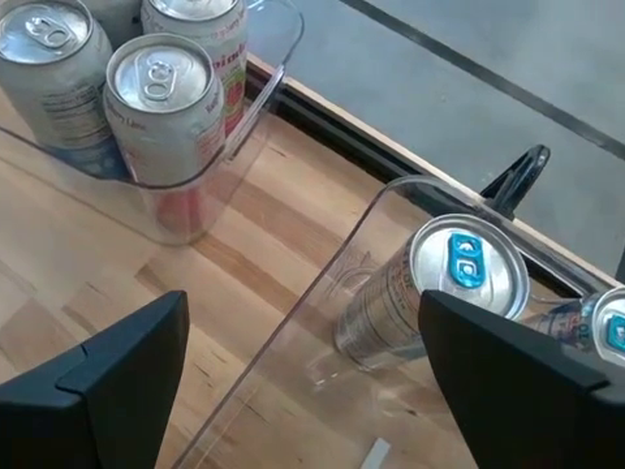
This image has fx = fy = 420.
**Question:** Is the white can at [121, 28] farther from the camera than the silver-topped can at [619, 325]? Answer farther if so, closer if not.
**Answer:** farther

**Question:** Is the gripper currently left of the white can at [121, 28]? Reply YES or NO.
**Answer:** NO

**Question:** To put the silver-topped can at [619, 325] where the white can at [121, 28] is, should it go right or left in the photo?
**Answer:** left

